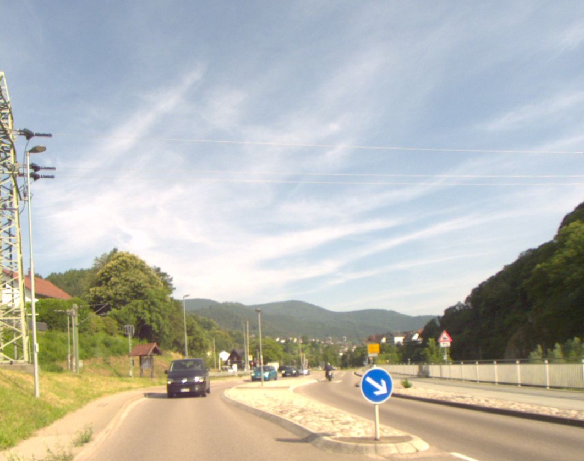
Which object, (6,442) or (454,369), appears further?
(454,369)

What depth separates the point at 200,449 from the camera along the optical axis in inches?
340

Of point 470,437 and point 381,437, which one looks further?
point 470,437

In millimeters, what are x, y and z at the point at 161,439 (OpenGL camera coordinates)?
(-2905, -4566, -10245)

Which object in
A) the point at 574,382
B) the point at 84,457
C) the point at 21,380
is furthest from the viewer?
the point at 574,382

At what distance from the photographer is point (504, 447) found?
8.86 m

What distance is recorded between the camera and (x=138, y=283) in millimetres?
76675

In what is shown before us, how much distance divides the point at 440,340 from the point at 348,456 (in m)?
28.7

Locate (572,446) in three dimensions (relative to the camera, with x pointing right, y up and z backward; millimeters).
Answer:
(4763, -3723, -8947)

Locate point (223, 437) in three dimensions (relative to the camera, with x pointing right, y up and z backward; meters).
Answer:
(-1.46, -4.39, -10.15)

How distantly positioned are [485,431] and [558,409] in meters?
4.14

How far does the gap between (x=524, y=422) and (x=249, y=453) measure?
7.64 m

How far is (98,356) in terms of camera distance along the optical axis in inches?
2201

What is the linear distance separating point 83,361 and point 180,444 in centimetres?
3856

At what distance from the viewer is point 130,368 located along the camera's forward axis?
5836 cm

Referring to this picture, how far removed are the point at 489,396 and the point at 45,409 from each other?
15401 mm

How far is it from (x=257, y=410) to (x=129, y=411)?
564 centimetres

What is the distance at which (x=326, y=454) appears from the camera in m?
8.12

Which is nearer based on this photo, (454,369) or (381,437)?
(381,437)

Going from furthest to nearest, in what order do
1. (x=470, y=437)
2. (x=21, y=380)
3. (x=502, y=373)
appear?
(x=502, y=373) > (x=21, y=380) > (x=470, y=437)

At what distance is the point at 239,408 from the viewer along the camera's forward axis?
16557 millimetres

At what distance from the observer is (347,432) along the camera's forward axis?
31.2 ft

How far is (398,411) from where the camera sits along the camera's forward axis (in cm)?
1538
